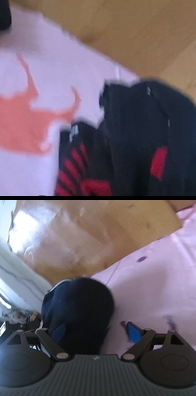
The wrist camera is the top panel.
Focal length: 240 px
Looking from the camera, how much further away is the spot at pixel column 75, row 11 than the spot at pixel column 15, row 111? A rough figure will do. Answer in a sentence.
From the viewpoint, the spot at pixel column 75, row 11 is farther than the spot at pixel column 15, row 111 by approximately 184 mm.
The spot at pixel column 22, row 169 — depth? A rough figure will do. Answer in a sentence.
Along the camera's viewing axis, the spot at pixel column 22, row 169 is 163 mm out.
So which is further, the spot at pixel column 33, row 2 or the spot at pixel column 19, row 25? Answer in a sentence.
Of the pair the spot at pixel column 33, row 2 and the spot at pixel column 19, row 25, the one farther out is the spot at pixel column 33, row 2.
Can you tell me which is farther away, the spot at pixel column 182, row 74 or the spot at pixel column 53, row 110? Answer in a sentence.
Of the spot at pixel column 182, row 74 and the spot at pixel column 53, row 110, the one sitting further away is the spot at pixel column 182, row 74.
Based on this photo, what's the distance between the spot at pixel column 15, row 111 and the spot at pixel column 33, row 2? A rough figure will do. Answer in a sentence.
Measured in 3D, the distance from the spot at pixel column 15, row 111 to the spot at pixel column 33, row 2 is 240 mm.
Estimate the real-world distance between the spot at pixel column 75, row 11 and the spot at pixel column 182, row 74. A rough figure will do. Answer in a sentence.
The actual distance between the spot at pixel column 75, row 11 and the spot at pixel column 182, row 74 is close to 242 mm.
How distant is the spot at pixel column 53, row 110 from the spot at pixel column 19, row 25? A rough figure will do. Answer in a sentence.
The vector from the spot at pixel column 19, row 25 to the spot at pixel column 53, row 110 has a length of 152 mm.
